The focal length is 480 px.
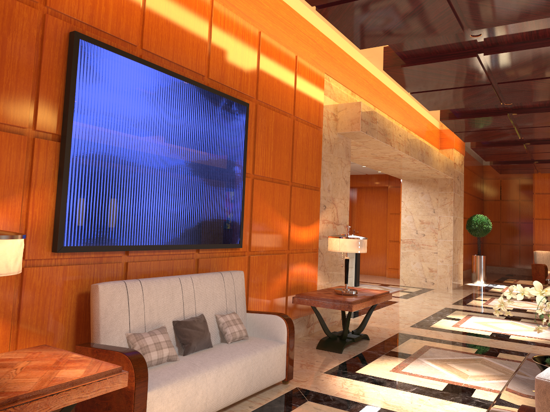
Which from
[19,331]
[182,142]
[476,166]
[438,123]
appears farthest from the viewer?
[476,166]

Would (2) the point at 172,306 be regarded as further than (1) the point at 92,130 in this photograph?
Yes

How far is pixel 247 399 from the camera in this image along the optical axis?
12.1ft

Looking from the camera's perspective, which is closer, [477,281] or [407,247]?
[407,247]

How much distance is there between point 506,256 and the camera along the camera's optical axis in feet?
56.6

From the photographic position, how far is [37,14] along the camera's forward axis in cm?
297

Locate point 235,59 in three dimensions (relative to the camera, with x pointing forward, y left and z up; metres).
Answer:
(4.72, 0.39, 1.27)

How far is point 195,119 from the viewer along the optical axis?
413 centimetres

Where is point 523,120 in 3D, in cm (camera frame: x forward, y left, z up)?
(791, -414, 110)

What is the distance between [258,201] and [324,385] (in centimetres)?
191

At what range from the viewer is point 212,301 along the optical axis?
12.9ft

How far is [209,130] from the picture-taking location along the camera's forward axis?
4.28 m

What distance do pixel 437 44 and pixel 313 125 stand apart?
180 centimetres

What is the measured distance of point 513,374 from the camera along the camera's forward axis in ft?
9.81

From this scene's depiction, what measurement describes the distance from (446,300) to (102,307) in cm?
820

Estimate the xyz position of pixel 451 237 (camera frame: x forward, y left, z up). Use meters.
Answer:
(11.74, -4.35, -1.25)

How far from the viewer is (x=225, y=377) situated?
334 cm

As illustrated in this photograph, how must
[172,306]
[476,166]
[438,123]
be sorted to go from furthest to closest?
[476,166]
[438,123]
[172,306]

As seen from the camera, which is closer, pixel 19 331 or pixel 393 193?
pixel 19 331

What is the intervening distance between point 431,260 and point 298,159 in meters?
7.49

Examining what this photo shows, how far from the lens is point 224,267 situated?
4.54m

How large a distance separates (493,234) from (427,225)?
694 cm

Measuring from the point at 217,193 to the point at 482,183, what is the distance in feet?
51.3
